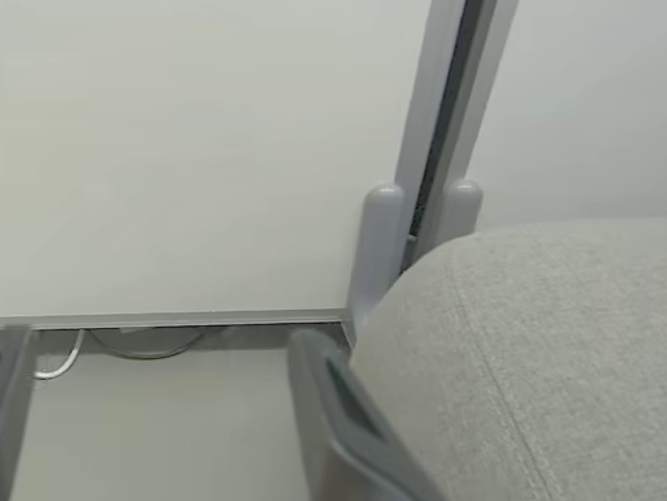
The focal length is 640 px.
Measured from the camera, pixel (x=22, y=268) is 64.0cm away.
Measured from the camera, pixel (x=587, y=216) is 76.3cm away.
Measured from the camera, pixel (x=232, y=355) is 79.2cm away.
